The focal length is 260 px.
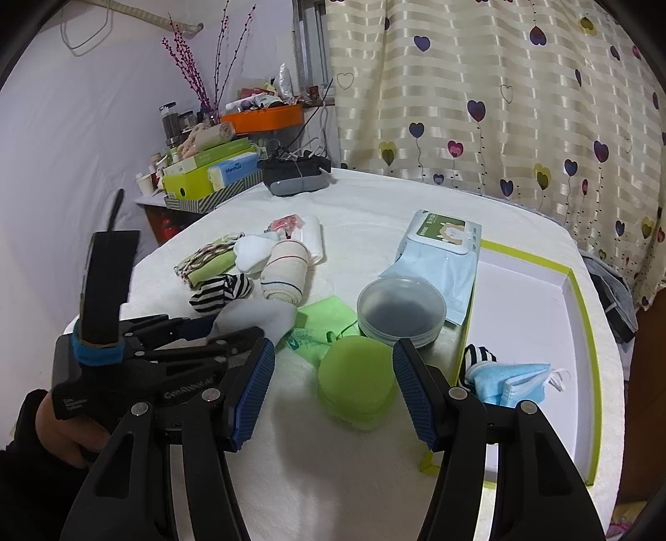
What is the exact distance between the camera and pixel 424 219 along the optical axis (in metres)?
0.28

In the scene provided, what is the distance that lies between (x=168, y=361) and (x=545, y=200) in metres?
0.88

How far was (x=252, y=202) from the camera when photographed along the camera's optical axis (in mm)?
535

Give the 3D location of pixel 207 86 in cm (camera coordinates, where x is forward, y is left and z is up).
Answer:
(76.0, 52.1, 81.2)

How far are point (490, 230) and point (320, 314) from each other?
1.065ft

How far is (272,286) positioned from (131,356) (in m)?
0.16

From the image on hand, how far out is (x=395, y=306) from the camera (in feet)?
0.62

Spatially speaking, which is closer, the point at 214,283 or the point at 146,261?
the point at 214,283

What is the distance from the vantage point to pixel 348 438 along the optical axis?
165mm

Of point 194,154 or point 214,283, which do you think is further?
point 194,154

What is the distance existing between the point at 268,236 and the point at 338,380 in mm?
226

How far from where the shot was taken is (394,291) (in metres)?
0.20

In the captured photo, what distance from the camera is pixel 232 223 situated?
46.0cm

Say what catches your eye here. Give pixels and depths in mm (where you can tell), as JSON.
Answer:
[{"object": "blue face mask", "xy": [508, 380], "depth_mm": 132}, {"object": "white green-rimmed tray", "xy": [582, 333]}, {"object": "green round-lidded jar", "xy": [358, 383], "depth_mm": 143}]

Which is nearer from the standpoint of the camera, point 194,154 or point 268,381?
point 268,381

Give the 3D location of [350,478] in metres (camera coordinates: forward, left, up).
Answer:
(0.139, -0.013, -0.140)

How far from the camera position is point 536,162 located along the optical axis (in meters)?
0.49

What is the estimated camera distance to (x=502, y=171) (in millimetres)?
531
